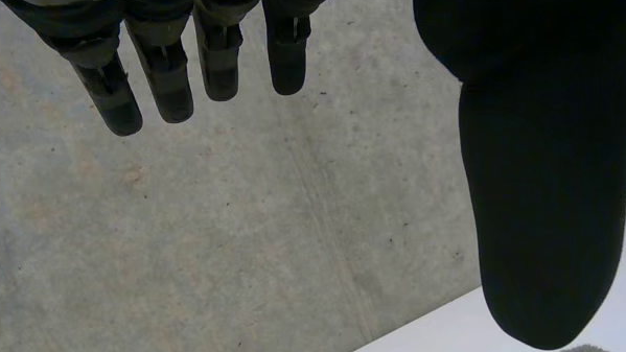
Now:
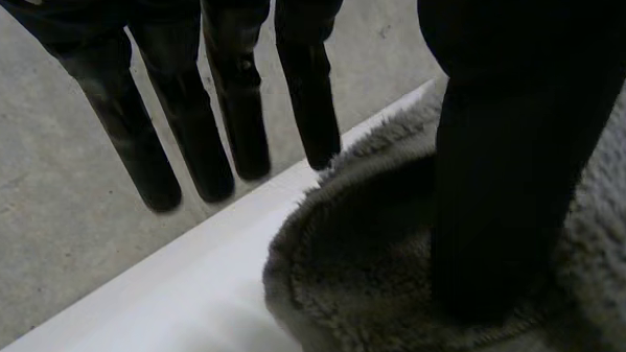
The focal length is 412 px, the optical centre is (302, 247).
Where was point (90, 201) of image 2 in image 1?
[300, 322]
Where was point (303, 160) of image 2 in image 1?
[453, 302]
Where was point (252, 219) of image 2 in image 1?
out of view
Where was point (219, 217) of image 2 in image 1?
[384, 344]
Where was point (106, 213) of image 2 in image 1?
[308, 331]
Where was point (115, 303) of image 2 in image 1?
out of view
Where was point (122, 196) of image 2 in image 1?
[320, 320]
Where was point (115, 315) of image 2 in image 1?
out of view
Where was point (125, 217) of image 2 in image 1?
[319, 335]
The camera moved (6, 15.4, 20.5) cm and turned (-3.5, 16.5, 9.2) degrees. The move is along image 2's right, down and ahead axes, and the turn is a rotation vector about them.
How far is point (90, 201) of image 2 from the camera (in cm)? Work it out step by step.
In image 1: (300, 322)
Lens distortion: small
Corrected for the turn = (300, 322) rotated by (3.5, -16.5, -9.2) degrees = (190, 308)
Shift in y = 308 - 201 = 107 px
Pixels from centre = 308 - 247 = 61 px
Depth = (focal length × move down - pixels from centre × move ahead) / shift = (412 × 15.4 - 61 × 20.5) / 107 = (6344.8 - 1250.5) / 107 = 5094.3 / 107 = 47.6 cm
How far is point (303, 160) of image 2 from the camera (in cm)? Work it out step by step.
In image 1: (453, 302)
Lens distortion: small
Corrected for the turn = (453, 302) rotated by (3.5, -16.5, -9.2) degrees = (332, 260)
Shift in y = 260 - 160 = 100 px
Pixels from centre = 260 - 247 = 13 px
Depth = (focal length × move down - pixels from centre × move ahead) / shift = (412 × 15.4 - 13 × 20.5) / 100 = (6344.8 - 266.5) / 100 = 6078.3 / 100 = 60.8 cm
